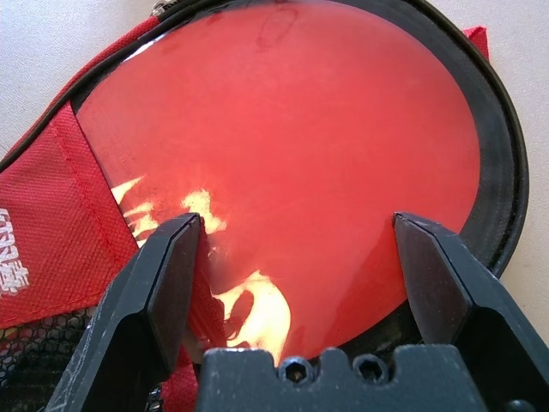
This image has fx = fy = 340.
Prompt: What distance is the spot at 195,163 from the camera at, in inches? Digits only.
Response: 5.3

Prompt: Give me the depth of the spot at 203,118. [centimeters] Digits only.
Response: 14.2

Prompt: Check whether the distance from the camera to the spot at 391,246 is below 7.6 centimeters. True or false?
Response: false

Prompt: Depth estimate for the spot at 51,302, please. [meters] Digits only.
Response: 0.110

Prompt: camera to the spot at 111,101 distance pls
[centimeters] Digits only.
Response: 14.1

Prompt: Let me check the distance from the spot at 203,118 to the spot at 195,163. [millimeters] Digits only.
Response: 21

